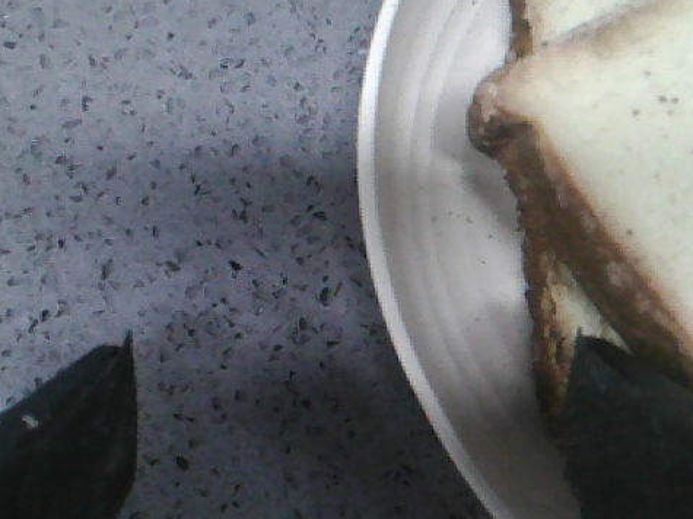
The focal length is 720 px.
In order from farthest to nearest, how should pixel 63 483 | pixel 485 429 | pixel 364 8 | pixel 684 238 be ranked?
1. pixel 364 8
2. pixel 485 429
3. pixel 684 238
4. pixel 63 483

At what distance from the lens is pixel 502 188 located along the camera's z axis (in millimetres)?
164

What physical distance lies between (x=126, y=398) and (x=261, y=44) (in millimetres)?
88

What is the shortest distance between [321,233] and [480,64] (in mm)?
54

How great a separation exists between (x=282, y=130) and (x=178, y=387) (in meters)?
0.059

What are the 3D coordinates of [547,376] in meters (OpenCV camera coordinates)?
(0.041, 0.024, 0.148)

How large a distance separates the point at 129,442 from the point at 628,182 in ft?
0.298

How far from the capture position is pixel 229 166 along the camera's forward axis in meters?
0.157

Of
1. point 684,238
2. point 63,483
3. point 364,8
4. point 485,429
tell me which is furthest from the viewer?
point 364,8

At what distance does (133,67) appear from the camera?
0.157m

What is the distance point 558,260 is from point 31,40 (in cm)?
12.1

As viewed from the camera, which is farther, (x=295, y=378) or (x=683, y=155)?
(x=295, y=378)

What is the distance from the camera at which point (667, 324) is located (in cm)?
11.9

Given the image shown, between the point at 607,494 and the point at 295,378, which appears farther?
the point at 295,378

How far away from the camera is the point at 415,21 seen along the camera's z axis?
146 millimetres

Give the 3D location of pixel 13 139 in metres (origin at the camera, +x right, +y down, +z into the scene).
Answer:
(-0.070, -0.025, 0.152)

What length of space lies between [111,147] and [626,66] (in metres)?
0.104

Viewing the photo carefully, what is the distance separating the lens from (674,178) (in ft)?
0.398

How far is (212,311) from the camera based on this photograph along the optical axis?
15.2cm

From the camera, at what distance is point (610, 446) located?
0.100 m

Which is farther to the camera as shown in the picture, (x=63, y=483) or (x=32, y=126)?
(x=32, y=126)

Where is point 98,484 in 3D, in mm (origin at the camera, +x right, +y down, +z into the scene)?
(-34, 31, 100)

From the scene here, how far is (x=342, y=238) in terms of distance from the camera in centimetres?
15.8
